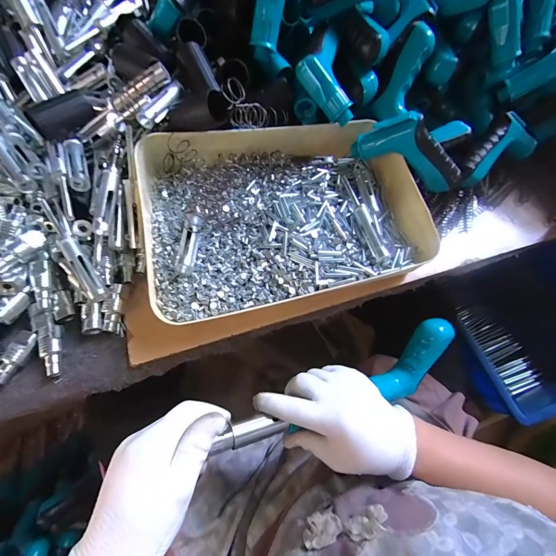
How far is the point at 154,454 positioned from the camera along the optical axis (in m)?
0.21

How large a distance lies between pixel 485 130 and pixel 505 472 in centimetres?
42.4

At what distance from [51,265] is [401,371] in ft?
1.41

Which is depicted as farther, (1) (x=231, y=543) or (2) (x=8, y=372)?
(1) (x=231, y=543)

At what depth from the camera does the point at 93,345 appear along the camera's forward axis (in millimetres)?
303

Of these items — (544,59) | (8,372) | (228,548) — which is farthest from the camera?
(544,59)

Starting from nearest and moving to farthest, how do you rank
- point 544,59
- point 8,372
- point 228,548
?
point 8,372, point 228,548, point 544,59

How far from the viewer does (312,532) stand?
223 millimetres

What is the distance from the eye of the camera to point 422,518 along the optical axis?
0.680 feet

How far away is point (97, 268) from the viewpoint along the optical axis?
0.30m

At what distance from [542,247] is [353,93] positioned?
0.43m

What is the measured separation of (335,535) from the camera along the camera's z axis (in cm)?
22.2

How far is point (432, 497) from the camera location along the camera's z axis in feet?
0.74

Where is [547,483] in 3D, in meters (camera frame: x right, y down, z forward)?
(0.266, 0.202, 0.275)

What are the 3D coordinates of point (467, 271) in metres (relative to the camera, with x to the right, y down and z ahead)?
(0.258, -0.009, 0.380)

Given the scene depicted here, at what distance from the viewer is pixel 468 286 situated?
67.3cm

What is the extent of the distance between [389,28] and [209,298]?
17.43 inches

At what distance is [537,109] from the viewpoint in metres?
0.42

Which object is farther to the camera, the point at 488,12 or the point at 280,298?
the point at 488,12

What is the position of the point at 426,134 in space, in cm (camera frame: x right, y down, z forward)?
(17.7, -17.1, 33.3)

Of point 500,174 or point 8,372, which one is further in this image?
point 500,174

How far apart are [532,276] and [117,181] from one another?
731 mm

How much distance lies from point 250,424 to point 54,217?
0.30 metres
